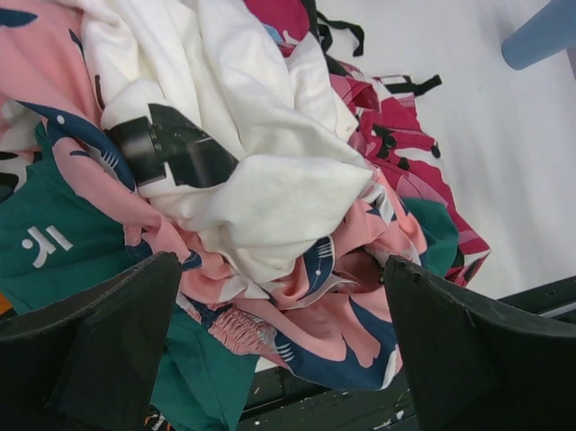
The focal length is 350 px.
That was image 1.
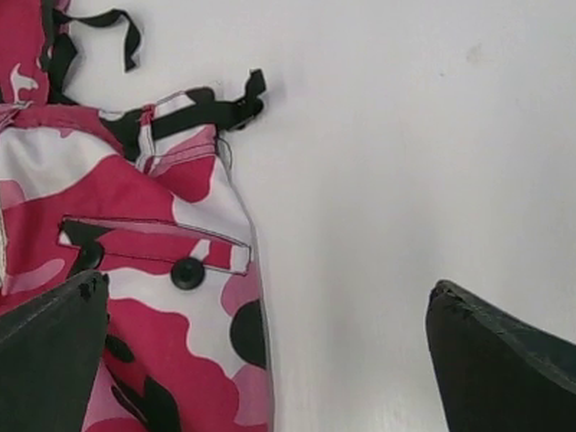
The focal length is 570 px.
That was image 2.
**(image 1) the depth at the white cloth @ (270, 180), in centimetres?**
18.5 centimeters

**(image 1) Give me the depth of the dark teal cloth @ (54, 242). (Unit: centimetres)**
25.0 centimeters

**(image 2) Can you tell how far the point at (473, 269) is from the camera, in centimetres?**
29.3 centimeters

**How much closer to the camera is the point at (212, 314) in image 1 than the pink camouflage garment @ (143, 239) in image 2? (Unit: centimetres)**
8.5 centimeters

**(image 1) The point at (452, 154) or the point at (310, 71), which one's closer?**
the point at (310, 71)

